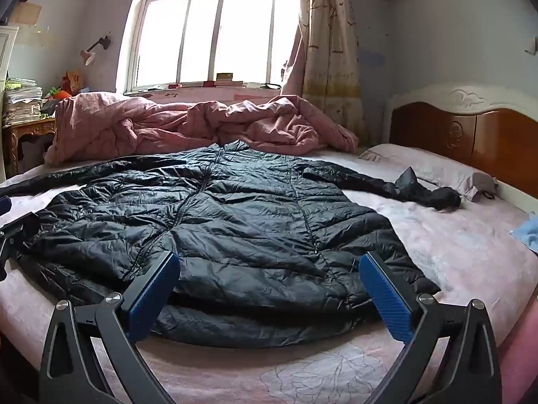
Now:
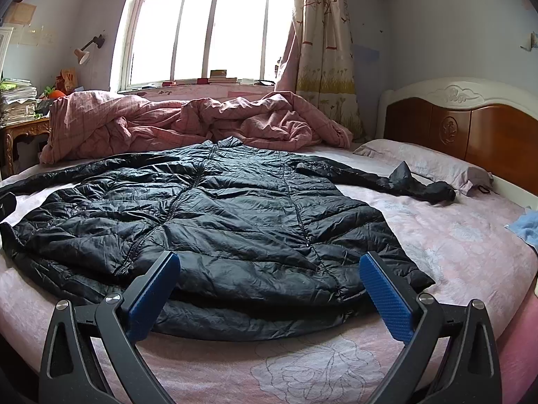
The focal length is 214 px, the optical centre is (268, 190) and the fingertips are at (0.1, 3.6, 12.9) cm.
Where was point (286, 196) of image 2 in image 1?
[294, 201]
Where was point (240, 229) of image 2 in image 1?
[249, 236]
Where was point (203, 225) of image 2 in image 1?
[212, 231]
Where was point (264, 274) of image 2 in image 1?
[274, 282]
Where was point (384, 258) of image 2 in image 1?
[390, 265]
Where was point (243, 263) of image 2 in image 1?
[253, 270]
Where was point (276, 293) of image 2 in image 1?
[286, 300]
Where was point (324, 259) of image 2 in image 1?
[332, 266]
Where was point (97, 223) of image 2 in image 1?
[104, 227]
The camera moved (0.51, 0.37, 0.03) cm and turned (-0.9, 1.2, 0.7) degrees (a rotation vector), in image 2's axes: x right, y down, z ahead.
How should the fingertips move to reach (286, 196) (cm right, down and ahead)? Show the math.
Same point in image 1: (294, 201)
Lens distortion: small
Without the rotation = (294, 201) rotated by (0.9, -1.2, -0.7) degrees = (290, 197)
Parallax in x = 290 - 286 = 4 px, too small to triangulate
Depth: about 35.9 cm
Right of the camera = (x - centre x) * depth / focal length = (286 - 268) * 35.9 / 214 = 3.0 cm
Down from the camera = (y - centre y) * depth / focal length = (196 - 190) * 35.9 / 214 = 1.0 cm
Offset = (right, down, depth) - fingertips = (3.0, 1.0, 35.9) - (0.1, 3.6, 12.9) = (2.9, -2.6, 23.0) cm
Between the fingers? no
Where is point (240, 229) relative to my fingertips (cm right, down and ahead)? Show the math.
Same point in image 1: (249, 236)
Lens distortion: small
Without the rotation = (249, 236) rotated by (0.9, -1.2, -0.7) degrees = (245, 233)
Parallax in x = 245 - 240 = 5 px, too small to triangulate
Depth: about 21.9 cm
Right of the camera: about -3.0 cm
Down from the camera: about 4.1 cm
Offset = (right, down, depth) - fingertips = (-3.0, 4.1, 21.9) - (0.1, 3.6, 12.9) = (-3.1, 0.5, 9.0) cm
Between the fingers? no
